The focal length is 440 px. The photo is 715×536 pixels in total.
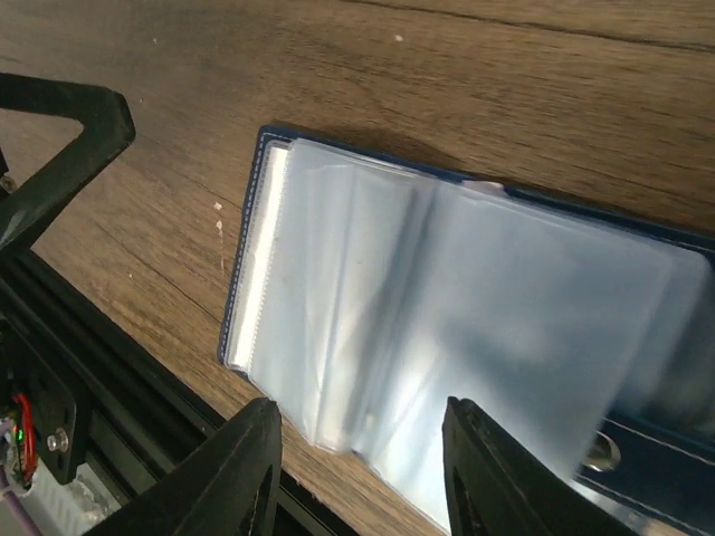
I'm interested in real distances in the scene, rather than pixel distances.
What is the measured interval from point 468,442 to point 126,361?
0.235 m

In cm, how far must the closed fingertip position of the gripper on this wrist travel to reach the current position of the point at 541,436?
4.7

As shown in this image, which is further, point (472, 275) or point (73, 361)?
point (73, 361)

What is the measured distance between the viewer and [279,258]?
16.2 cm

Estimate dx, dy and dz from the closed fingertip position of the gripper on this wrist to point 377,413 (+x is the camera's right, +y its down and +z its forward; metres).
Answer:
(0.005, 0.013, 0.046)

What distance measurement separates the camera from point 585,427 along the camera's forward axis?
0.332ft

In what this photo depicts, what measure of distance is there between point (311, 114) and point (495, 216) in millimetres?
83

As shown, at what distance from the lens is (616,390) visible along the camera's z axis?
0.098 m

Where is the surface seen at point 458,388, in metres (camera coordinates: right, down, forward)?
(0.029, 0.034, 0.123)

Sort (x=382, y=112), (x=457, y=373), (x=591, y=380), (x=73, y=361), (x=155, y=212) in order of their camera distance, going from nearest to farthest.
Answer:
(x=591, y=380) < (x=457, y=373) < (x=382, y=112) < (x=155, y=212) < (x=73, y=361)

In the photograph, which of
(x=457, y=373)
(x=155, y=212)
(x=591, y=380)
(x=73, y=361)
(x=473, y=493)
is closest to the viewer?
(x=473, y=493)

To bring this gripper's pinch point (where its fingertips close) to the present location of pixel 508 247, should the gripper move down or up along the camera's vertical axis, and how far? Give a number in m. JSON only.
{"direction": "up", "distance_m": 0.040}

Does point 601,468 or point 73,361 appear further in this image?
point 73,361

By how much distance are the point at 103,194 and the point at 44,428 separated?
6.49 inches

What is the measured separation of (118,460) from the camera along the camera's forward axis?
254 millimetres

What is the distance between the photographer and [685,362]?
0.096 m

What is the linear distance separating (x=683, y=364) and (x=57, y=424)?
0.326 metres

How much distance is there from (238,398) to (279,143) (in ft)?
0.368

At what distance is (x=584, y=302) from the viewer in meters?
0.101

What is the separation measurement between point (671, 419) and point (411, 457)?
6.9 cm

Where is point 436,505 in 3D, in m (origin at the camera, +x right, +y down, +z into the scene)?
(0.024, 0.070, 0.128)

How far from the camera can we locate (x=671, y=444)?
95 millimetres

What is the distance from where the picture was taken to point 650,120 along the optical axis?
4.11 inches

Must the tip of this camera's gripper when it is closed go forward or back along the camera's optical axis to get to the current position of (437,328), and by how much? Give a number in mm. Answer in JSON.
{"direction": "forward", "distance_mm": 32}

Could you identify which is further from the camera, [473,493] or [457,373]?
[457,373]

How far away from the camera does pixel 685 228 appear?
0.102 metres

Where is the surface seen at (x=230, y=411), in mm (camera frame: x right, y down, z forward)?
(-57, 65, 198)
